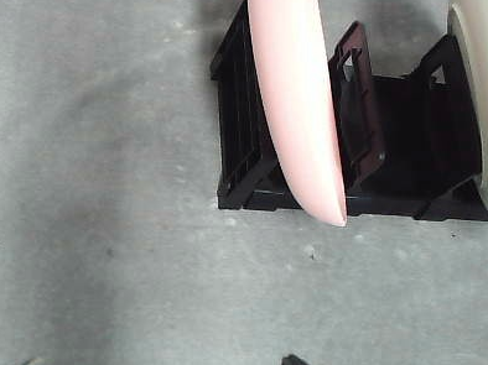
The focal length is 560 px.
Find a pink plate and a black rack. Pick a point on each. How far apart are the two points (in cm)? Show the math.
Pink plate: at (286, 32), depth ≈ 27.3 cm
Black rack: at (408, 129), depth ≈ 43.6 cm
Gap across the image ≈ 13.0 cm
Depth gap = 43.6 - 27.3 = 16.3 cm
Straight-line distance = sqrt(gap across the image^2 + depth gap^2) = sqrt(13.0^2 + 16.3^2) = 20.8 cm
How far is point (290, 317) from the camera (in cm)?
38.1
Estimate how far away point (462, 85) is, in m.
0.38
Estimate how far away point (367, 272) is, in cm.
40.4
